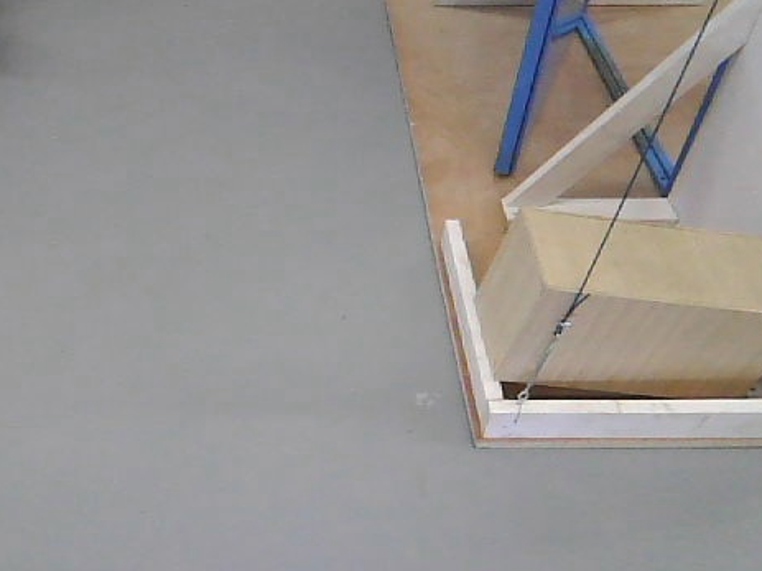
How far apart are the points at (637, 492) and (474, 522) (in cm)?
31.3
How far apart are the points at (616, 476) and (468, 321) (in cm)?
40.3
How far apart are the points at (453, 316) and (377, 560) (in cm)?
58.4
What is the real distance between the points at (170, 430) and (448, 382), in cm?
56.3
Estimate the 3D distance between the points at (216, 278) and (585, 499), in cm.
91.1
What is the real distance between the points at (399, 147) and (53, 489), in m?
1.287
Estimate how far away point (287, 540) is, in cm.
141.8
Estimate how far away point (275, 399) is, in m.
1.613
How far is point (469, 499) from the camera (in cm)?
146.4
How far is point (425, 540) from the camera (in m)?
1.417
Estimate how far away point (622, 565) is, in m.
1.375
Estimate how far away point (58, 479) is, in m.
1.498
